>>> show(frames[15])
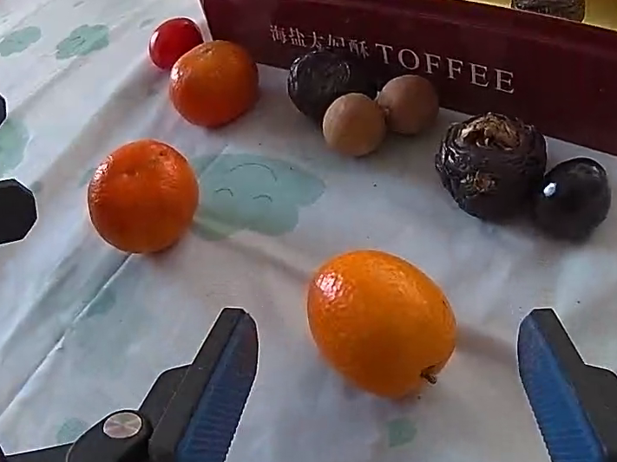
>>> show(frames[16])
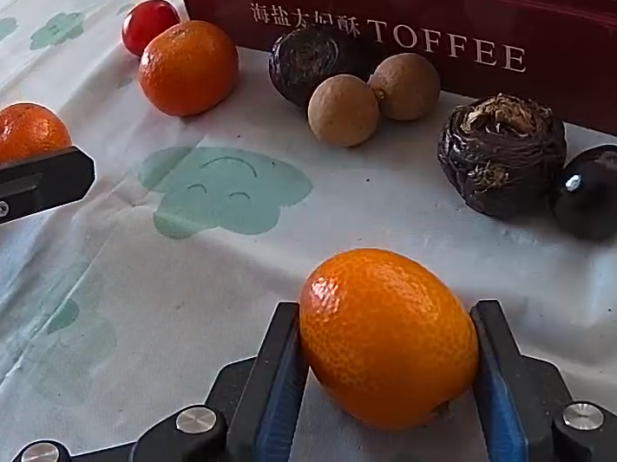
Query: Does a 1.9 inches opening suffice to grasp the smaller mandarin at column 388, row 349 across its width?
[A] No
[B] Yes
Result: B
